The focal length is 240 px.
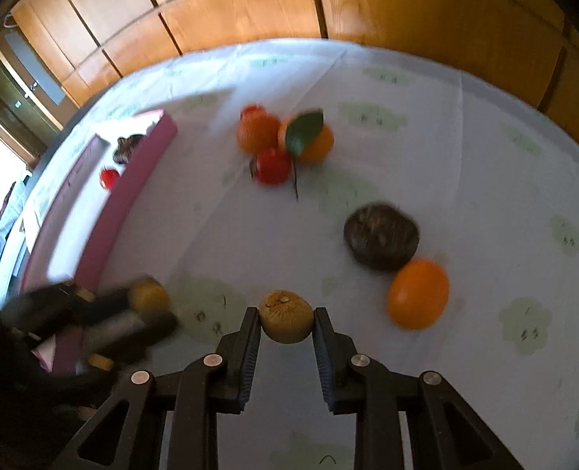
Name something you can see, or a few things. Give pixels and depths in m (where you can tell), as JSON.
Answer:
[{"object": "table", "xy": [487, 93]}, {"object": "tablecloth", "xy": [487, 152]}, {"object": "single tray", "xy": [133, 183], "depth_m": 0.197}]

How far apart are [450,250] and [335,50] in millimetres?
315

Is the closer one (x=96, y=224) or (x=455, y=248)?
(x=455, y=248)

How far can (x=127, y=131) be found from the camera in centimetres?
25.4

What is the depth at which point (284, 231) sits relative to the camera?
16.4 cm

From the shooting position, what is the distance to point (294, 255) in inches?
6.11

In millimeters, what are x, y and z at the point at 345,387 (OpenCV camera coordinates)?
(18, 49, 66)

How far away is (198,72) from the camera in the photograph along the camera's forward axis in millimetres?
318

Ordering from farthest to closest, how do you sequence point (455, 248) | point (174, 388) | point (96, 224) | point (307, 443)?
point (96, 224) → point (455, 248) → point (307, 443) → point (174, 388)

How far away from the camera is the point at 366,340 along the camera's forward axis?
0.12 m

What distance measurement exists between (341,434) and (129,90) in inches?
26.76

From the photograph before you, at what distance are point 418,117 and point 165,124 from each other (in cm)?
25.9

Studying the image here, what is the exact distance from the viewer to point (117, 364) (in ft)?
0.26

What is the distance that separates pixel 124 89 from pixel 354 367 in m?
0.70

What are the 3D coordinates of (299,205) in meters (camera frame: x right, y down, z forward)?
(0.007, -0.021, 0.171)

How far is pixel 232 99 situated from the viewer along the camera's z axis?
248 mm

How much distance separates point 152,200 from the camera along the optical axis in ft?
0.66

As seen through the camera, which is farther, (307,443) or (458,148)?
(458,148)
